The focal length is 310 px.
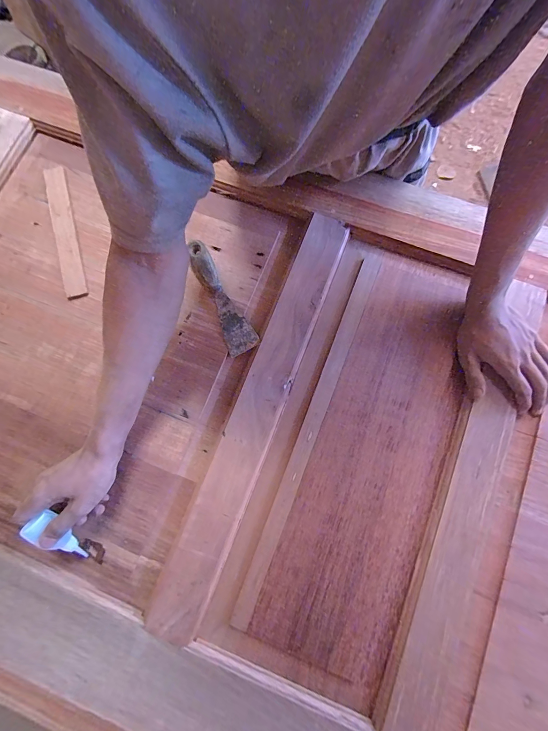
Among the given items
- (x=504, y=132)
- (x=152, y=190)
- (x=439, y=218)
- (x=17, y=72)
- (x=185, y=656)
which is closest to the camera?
(x=152, y=190)

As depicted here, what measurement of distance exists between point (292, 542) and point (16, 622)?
35.5 centimetres

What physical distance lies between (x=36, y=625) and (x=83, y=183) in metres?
0.636

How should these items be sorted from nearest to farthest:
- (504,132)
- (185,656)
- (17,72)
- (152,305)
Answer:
(152,305) < (185,656) < (17,72) < (504,132)

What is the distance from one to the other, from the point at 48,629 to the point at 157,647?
133mm

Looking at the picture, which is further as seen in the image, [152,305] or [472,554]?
[472,554]

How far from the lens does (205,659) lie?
1.262 ft

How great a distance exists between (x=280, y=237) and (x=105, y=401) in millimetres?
343

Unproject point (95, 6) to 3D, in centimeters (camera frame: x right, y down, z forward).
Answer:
(-9.9, -19.8, 17.2)

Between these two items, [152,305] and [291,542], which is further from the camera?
[291,542]

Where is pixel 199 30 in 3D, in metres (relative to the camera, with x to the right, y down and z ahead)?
(-0.047, -0.213, 0.198)

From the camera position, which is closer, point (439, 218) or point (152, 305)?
point (152, 305)

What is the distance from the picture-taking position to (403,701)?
368 mm

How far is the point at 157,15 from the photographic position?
182mm

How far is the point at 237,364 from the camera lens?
17.80 inches

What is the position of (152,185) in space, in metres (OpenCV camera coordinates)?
(-0.100, -0.148, 0.256)

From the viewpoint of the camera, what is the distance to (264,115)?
250mm

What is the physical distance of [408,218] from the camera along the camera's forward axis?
48.6cm

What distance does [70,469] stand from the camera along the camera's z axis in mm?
368

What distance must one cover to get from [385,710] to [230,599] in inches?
8.63

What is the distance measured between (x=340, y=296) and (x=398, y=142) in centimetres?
23.1

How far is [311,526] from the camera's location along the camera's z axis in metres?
0.408

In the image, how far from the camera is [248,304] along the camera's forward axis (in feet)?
1.536
